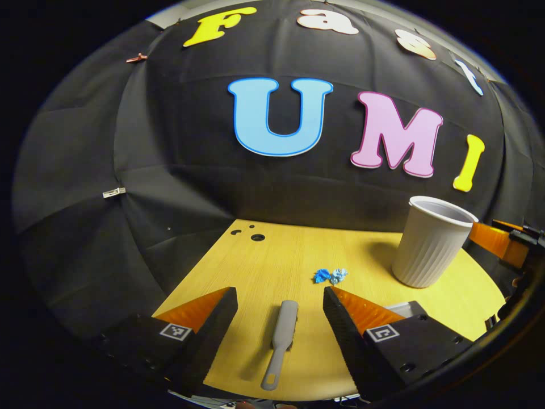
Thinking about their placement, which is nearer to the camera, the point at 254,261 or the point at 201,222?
the point at 254,261

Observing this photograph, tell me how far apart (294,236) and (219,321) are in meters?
0.632

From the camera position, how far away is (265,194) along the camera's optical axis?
2.348 ft

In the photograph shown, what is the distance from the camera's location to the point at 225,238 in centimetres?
67.9

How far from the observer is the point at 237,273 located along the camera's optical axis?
487 millimetres

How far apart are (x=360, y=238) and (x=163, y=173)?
89.7 centimetres

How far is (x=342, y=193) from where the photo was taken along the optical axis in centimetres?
66.2

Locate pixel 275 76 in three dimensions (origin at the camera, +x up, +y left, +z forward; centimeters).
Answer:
(51.2, -0.3, 48.9)

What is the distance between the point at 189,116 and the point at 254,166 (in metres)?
0.363

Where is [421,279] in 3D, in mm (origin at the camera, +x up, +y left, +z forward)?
(-249, -433, 352)

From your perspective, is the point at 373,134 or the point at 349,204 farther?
the point at 349,204

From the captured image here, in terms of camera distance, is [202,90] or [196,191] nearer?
[202,90]

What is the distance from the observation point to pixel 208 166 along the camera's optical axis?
68.2 centimetres

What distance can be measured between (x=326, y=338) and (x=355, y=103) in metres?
0.775

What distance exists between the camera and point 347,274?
1.586ft

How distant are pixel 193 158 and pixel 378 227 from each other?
2.823 feet

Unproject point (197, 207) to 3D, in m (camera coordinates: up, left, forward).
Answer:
(-0.011, 0.329, 0.746)

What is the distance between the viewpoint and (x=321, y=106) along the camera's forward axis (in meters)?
0.519

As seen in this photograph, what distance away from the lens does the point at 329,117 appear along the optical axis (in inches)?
20.99

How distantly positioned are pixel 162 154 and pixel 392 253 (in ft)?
3.441

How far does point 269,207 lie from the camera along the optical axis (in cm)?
74.5
